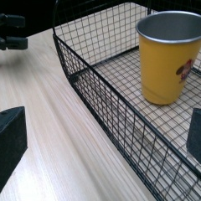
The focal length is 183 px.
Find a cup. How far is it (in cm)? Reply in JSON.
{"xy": [171, 58], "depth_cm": 21.2}
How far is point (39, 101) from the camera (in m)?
0.339
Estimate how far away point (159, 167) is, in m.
0.222
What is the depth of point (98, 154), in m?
0.248
